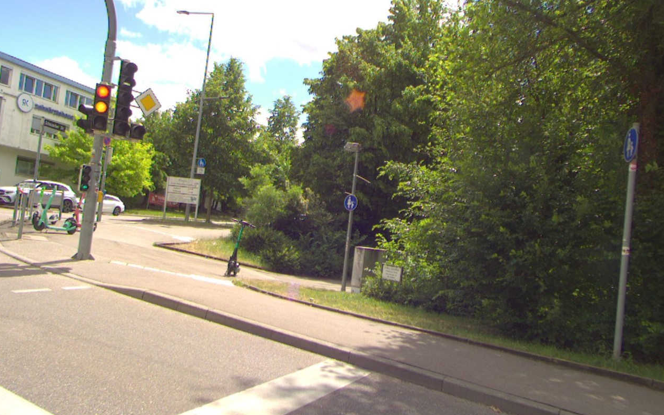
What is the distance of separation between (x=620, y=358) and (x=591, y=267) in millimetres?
1722

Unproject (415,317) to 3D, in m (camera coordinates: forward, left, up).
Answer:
(8.99, -1.42, -1.81)

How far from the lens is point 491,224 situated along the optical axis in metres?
7.99

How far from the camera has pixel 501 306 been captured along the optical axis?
8.48 m

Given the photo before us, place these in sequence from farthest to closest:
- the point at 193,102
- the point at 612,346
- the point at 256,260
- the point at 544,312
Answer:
the point at 193,102, the point at 256,260, the point at 612,346, the point at 544,312

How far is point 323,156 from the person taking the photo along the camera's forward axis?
24849 millimetres

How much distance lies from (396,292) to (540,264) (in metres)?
4.93

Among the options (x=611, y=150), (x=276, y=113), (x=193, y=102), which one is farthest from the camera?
(x=276, y=113)

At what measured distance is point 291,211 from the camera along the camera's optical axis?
65.6 feet

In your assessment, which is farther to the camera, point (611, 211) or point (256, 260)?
point (256, 260)

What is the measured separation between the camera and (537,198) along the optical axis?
319 inches

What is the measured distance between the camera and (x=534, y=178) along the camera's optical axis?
338 inches

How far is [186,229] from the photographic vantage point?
21425 millimetres

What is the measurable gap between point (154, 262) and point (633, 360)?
891 centimetres

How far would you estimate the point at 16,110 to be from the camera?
131 ft

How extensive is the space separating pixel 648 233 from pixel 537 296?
169 centimetres

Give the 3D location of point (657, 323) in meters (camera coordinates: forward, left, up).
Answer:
(7.37, -4.43, -1.53)

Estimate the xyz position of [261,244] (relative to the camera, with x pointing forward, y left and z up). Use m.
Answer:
(19.20, 2.63, -1.33)

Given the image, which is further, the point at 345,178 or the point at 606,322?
the point at 345,178

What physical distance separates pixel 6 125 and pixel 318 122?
27387 mm

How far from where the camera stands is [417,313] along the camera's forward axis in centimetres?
995

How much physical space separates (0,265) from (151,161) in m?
45.8

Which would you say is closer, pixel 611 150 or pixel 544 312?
pixel 544 312
